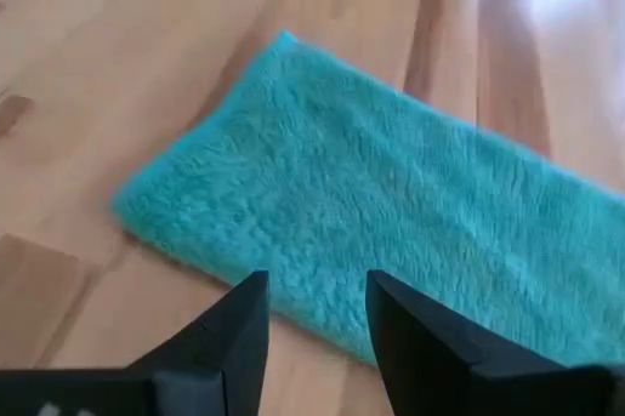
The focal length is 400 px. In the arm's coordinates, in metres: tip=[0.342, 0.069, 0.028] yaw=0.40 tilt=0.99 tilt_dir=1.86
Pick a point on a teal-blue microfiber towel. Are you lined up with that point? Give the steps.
Teal-blue microfiber towel: pixel (328, 183)
Going straight down, the gripper lands at: (296, 331)
Error right in the picture ≈ 0.015 m
Error up in the picture ≈ 0.066 m
Picture right, in the arm's axes = (cos(yaw), sin(yaw)) = (cos(0.40), sin(0.40)) = (0.921, 0.389)
Picture up, in the arm's axes = (-sin(yaw), cos(yaw)) = (-0.389, 0.921)
Move = error right · picture right + error up · picture up = 0.015 · (0.921, 0.389) + 0.066 · (-0.389, 0.921) = (-0.012, 0.067) m
Goal = tip + move = (0.342, 0.069) + (-0.012, 0.067) = (0.330, 0.136) m
Length of the move = √((-0.012)² + 0.067²) = 0.068 m
Lined up (within 0.02 m)? 0.068 ≥ 0.02, so no
